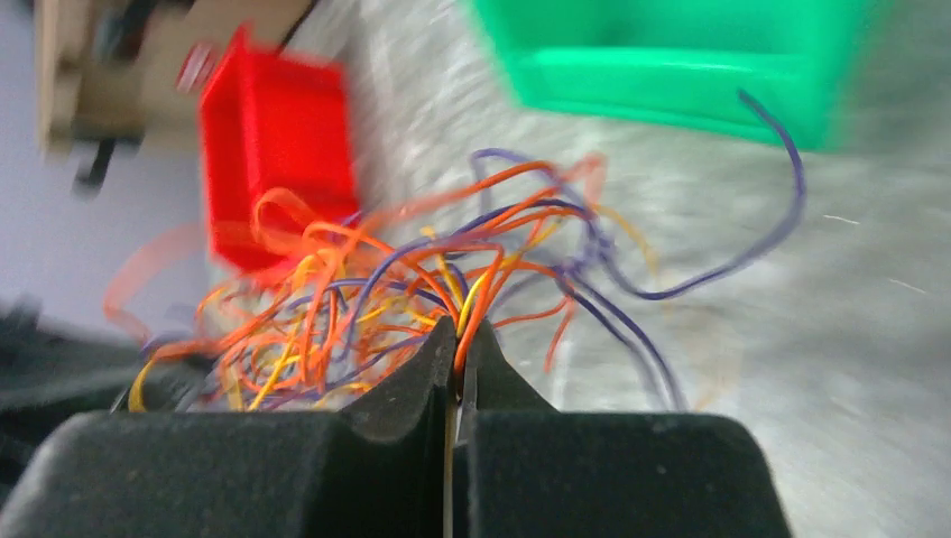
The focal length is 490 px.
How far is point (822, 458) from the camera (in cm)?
15.5
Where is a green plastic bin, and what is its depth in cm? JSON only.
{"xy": [652, 61], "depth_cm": 14.7}
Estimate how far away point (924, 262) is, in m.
0.137
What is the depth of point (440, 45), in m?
0.293
